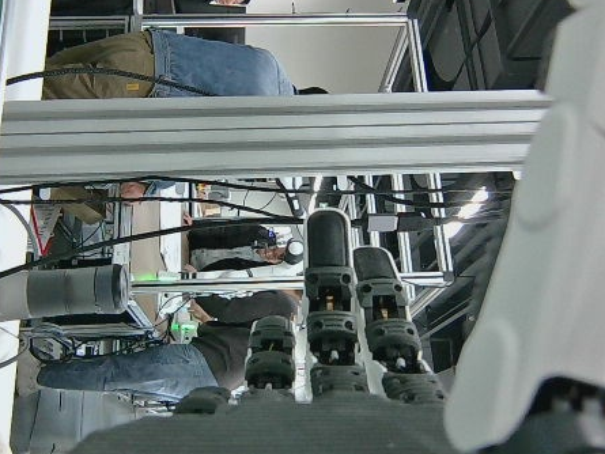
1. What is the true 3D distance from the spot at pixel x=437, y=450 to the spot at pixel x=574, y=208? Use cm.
3.9
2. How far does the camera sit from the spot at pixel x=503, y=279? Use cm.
7.8
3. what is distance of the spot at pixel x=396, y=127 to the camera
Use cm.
48.1
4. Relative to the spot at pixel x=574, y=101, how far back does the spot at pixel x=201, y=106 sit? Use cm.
40.6
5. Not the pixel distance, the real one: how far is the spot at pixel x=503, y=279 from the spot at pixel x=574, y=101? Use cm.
2.3
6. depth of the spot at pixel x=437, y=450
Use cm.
8.9
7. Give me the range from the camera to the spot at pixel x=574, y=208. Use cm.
7.2
